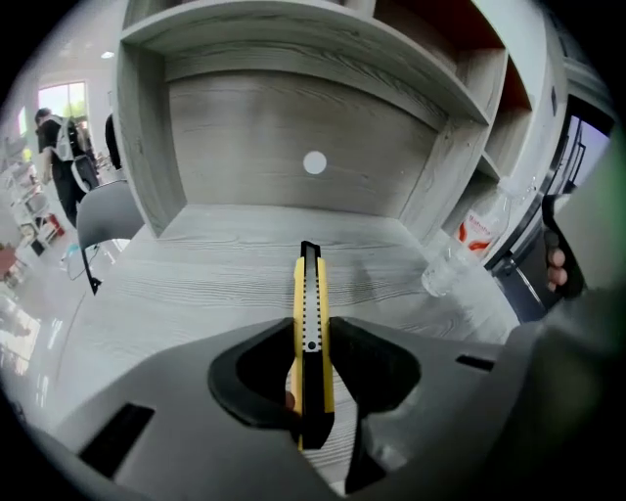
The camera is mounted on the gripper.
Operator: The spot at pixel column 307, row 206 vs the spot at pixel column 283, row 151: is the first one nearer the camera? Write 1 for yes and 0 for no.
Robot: 0
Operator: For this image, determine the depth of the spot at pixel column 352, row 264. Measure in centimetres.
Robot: 25.2
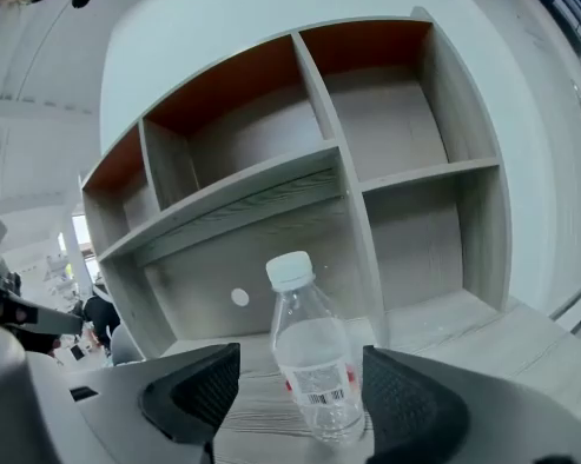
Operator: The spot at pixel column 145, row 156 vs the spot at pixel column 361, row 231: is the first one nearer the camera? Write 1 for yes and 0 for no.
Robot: 0
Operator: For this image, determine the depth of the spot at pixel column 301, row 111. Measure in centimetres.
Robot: 33.9
